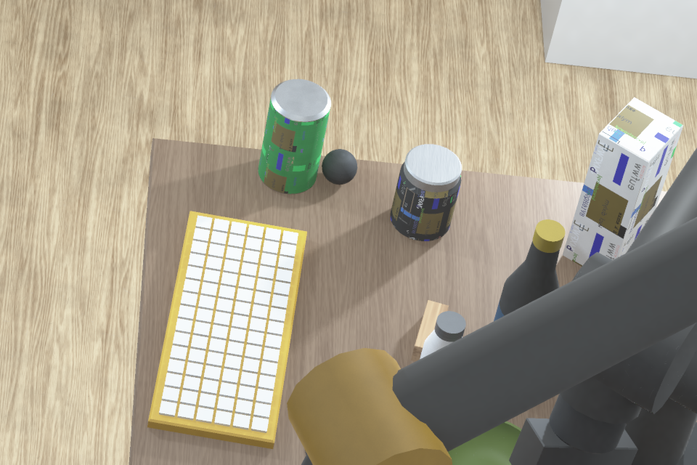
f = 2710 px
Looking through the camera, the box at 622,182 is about 9.5 ft away.
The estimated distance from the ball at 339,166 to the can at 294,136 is 0.3 ft.
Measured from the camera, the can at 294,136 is 9.6 ft away.
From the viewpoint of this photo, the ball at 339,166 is 9.9 ft away.
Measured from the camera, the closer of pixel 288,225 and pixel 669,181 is pixel 288,225.
